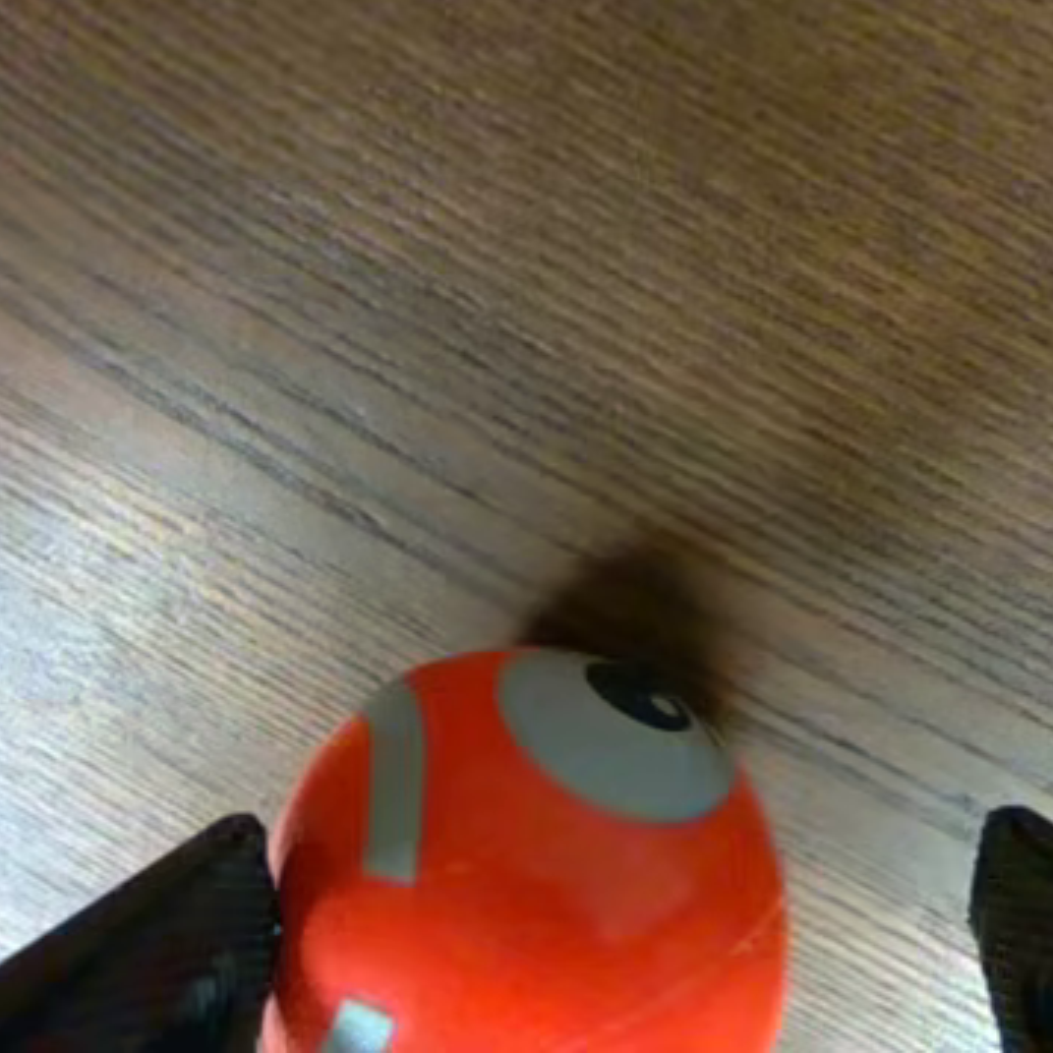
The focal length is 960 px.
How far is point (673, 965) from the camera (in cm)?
8.6
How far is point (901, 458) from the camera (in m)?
0.120
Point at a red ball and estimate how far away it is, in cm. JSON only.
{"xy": [526, 862], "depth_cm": 8.5}
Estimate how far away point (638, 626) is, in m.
0.132
